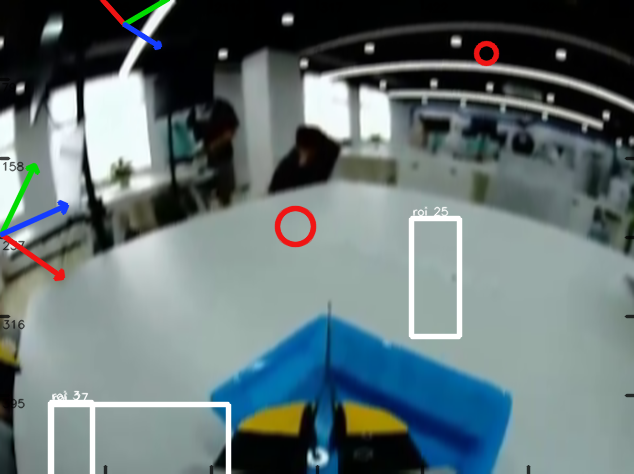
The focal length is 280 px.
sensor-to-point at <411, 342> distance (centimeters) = 26.2
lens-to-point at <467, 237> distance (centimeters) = 53.8
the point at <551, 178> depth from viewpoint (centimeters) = 97.5
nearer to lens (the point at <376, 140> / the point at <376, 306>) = point at <376, 306>
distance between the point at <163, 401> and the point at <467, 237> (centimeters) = 60.3
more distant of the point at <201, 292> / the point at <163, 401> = point at <201, 292>
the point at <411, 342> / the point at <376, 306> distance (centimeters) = 7.4
